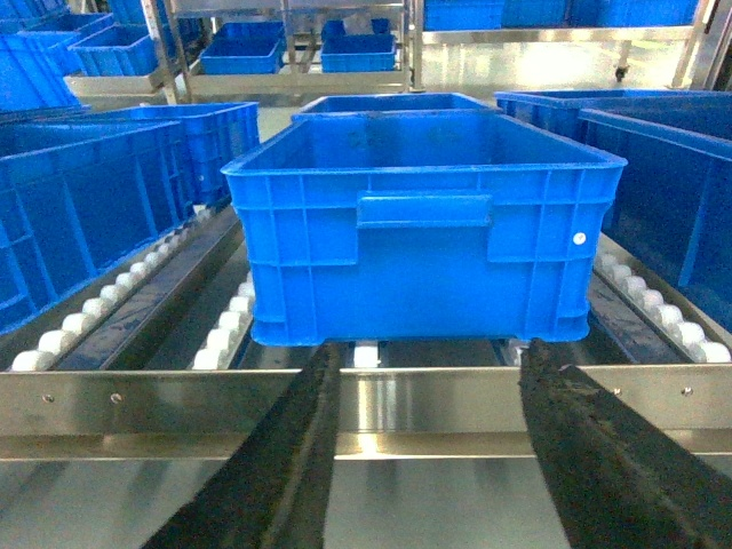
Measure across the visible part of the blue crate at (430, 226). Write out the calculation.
Actual size ≈ 29.2 cm
Opposite edges: (245, 230), (599, 224)
Size in the image = √((599 − 245)² + (230 − 224)²) = 354 px
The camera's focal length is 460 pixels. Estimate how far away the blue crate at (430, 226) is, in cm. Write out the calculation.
Depth = focal length × actual size / size in the image = 460 × 29.2 / 354 = 37.9 cm
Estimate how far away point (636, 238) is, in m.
0.597
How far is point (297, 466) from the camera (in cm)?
7.4
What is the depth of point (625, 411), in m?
0.075
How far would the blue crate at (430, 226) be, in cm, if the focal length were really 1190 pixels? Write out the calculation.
Depth = focal length × actual size / size in the image = 1190 × 29.2 / 354 = 98.2 cm
